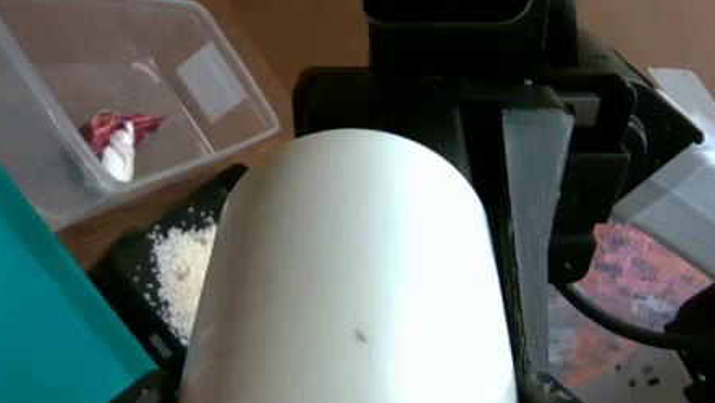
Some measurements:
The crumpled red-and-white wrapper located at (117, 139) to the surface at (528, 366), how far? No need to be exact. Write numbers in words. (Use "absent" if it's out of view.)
Forty-eight centimetres
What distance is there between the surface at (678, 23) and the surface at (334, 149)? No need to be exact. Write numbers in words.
Ninety-three centimetres
